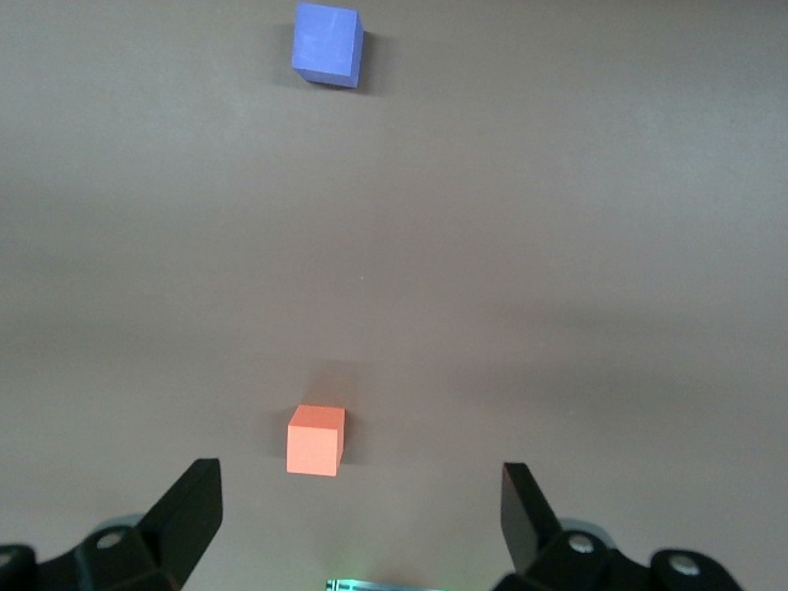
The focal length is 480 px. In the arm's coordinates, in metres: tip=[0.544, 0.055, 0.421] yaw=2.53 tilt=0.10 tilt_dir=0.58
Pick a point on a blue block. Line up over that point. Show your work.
Blue block: pixel (329, 31)
Where the gripper would land: (397, 273)
Offset right in the image: about -0.062 m
Offset up in the image: about 0.250 m
Image right, in the arm's axes = (cos(yaw), sin(yaw)) = (cos(2.53), sin(2.53)) = (-0.819, 0.574)
Image up, in the arm's axes = (-sin(yaw), cos(yaw)) = (-0.574, -0.819)
Move = offset right * image right + offset up * image up = -0.062 * (-0.819, 0.574) + 0.250 * (-0.574, -0.819) = (-0.093, -0.240) m
Target = tip + move = (0.544, 0.055) + (-0.093, -0.240) = (0.451, -0.185) m
Distance to move = sqrt((-0.093)^2 + (-0.240)^2) = 0.257 m
Lined up before the move (within 0.02 m)? 0.257 >= 0.02, so no
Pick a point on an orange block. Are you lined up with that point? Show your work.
Orange block: pixel (315, 430)
Where the gripper would land: (397, 273)
Offset right in the image: about -0.098 m
Offset up in the image: about -0.181 m
Image right, in the arm's axes = (cos(yaw), sin(yaw)) = (cos(2.53), sin(2.53)) = (-0.819, 0.574)
Image up, in the arm's axes = (-sin(yaw), cos(yaw)) = (-0.574, -0.819)
Move = offset right * image right + offset up * image up = -0.098 * (-0.819, 0.574) + (-0.181) * (-0.574, -0.819) = (0.184, 0.092) m
Target = tip + move = (0.544, 0.055) + (0.184, 0.092) = (0.728, 0.147) m
Distance to move = sqrt(0.184^2 + 0.092^2) = 0.206 m
Lined up (within 0.02 m)? 0.206 >= 0.02, so no
